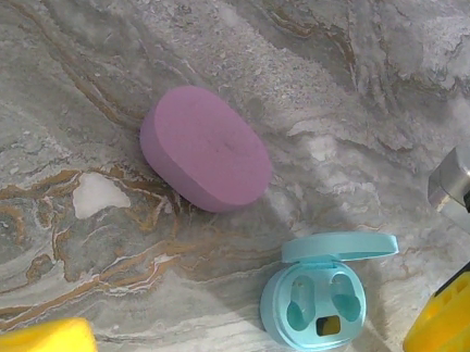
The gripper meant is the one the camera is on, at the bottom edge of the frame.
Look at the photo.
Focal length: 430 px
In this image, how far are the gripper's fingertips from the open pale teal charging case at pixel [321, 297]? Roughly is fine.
Roughly 0.11 meters
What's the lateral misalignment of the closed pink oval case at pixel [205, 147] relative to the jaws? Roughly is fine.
Left by 0.04 meters
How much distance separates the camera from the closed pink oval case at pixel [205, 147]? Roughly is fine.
Roughly 0.18 meters
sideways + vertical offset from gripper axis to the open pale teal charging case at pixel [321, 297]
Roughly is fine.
Right by 0.01 meters; down by 0.07 meters
